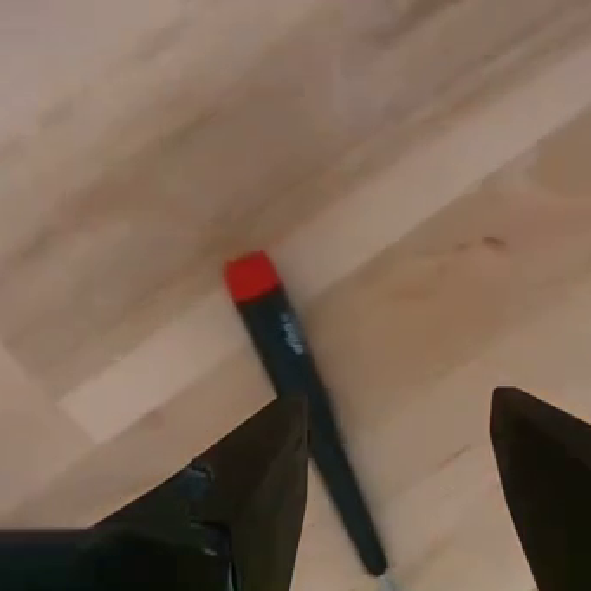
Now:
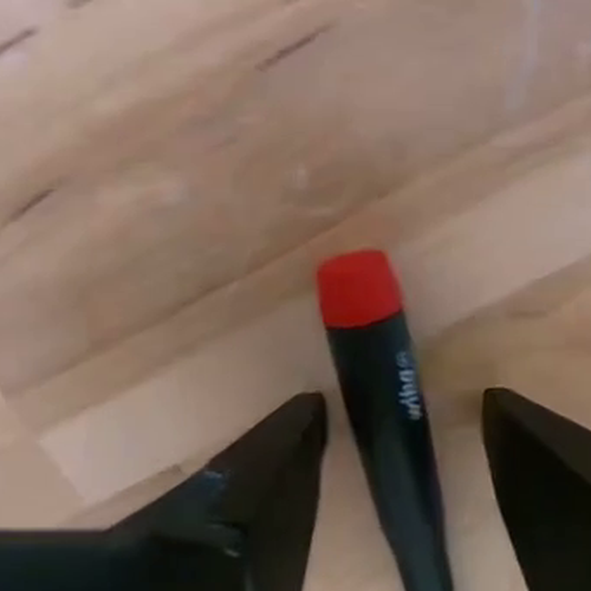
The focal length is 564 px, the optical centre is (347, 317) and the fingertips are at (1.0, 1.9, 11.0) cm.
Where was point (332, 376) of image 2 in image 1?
[249, 337]
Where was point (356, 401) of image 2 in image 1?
[261, 348]
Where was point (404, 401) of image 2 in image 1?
[288, 343]
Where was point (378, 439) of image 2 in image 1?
[278, 372]
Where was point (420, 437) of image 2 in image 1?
[308, 369]
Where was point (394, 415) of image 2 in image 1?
[284, 354]
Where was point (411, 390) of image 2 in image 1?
[292, 336]
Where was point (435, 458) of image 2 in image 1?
[324, 384]
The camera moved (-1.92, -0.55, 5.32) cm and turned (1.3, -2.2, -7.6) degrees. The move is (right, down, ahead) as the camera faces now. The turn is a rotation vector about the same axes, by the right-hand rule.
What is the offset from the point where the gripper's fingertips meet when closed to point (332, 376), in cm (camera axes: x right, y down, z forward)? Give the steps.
In image 1: (249, 337)
Lens distortion: small
Without the rotation = (249, 337) rotated by (-1.3, 2.2, 7.6) degrees = (268, 338)
Shift in x = 268 - 332 = -64 px
Pixels from centre = 268 - 347 = -79 px
Depth = (focal length * move right - pixels from centre * move ahead) / shift = (564 * (-1.92) - (-79) * 5.32) / (-64) = (-1082.88 - (-420.28)) / (-64) = -662.6 / (-64) = 10.4 cm
Right of the camera = (x - centre x) * depth / focal length = (332 - 347) * 10.4 / 564 = -0.3 cm
Down from the camera = (y - centre y) * depth / focal length = (376 - 317) * 10.4 / 564 = 1.1 cm
From the fingertips = (right, down, depth) - fingertips = (-0.3, 1.1, 10.4) - (1.0, 1.9, 11.0) = (-1.3, -0.8, -0.6) cm
Would the fingertips close on that exact spot? maybe
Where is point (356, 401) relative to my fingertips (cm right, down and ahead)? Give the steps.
In image 1: (261, 348)
Lens distortion: small
Without the rotation = (261, 348) rotated by (-1.3, 2.2, 7.6) degrees = (279, 350)
Shift in x = 279 - 356 = -77 px
Pixels from centre = 279 - 347 = -68 px
Depth = (focal length * move right - pixels from centre * move ahead) / shift = (564 * (-1.92) - (-68) * 5.32) / (-77) = (-1082.88 - (-361.76)) / (-77) = -721.12 / (-77) = 9.4 cm
Right of the camera = (x - centre x) * depth / focal length = (356 - 347) * 9.4 / 564 = 0.2 cm
Down from the camera = (y - centre y) * depth / focal length = (401 - 317) * 9.4 / 564 = 1.4 cm
From the fingertips = (right, down, depth) - fingertips = (0.2, 1.4, 9.4) - (1.0, 1.9, 11.0) = (-0.8, -0.5, -1.6) cm
Would the fingertips close on that exact spot? maybe
